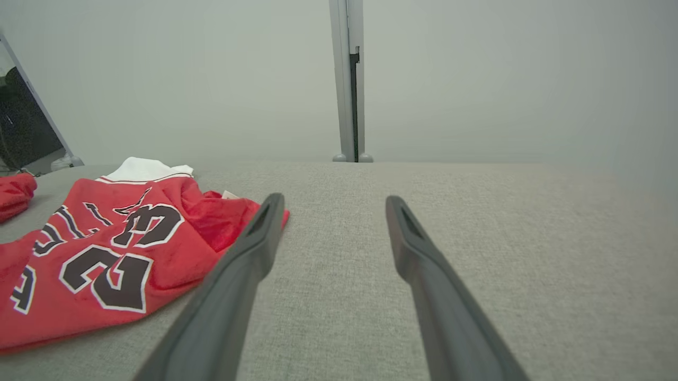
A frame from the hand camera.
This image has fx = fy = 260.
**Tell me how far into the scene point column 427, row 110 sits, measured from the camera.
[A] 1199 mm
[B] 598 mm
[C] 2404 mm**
B

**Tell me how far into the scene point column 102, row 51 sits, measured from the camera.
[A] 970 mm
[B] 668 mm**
B

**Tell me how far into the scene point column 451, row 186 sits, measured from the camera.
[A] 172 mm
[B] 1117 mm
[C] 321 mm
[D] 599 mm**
C

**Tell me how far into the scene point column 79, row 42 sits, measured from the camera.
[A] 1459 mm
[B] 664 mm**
B

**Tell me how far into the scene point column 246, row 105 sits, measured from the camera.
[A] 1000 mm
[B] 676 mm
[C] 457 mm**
B

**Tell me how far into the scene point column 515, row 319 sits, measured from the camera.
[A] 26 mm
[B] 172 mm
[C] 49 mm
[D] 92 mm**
B

